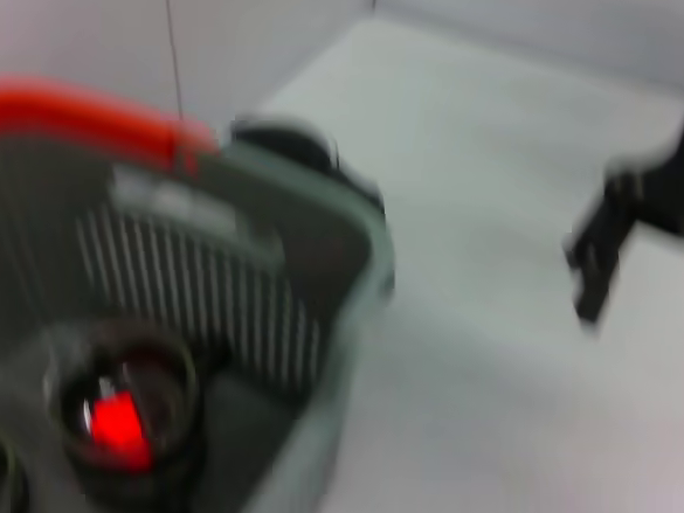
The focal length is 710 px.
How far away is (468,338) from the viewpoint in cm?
53.1

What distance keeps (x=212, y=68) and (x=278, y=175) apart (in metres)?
0.299

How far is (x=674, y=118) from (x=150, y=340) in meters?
0.627

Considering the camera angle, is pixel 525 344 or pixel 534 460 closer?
pixel 534 460

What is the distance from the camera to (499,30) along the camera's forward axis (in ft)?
2.760

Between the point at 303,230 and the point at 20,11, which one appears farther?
the point at 20,11

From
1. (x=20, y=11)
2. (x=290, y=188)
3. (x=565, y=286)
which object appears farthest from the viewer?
(x=565, y=286)

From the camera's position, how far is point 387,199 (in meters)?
0.644

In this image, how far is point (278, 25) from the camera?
0.683 m

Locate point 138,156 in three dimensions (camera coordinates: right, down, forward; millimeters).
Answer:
(-107, -53, 377)

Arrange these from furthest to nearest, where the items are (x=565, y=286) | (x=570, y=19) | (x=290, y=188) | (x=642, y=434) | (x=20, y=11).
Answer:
(x=570, y=19)
(x=565, y=286)
(x=642, y=434)
(x=20, y=11)
(x=290, y=188)

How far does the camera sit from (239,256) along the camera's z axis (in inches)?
15.54

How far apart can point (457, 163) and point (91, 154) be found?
39.5cm

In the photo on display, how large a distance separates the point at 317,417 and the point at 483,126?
52.0 centimetres

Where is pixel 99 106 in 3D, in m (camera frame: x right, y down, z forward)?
(-0.128, -0.080, 0.380)

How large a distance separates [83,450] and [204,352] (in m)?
0.106

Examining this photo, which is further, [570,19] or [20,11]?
[570,19]

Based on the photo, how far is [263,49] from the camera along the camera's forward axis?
673 mm

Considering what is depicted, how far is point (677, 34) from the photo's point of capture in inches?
29.63

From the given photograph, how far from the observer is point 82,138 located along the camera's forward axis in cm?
38.2

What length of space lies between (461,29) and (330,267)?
23.61 inches

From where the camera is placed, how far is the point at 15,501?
39.5 cm

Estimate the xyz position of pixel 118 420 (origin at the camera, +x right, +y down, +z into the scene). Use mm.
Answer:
(-120, 88, 387)
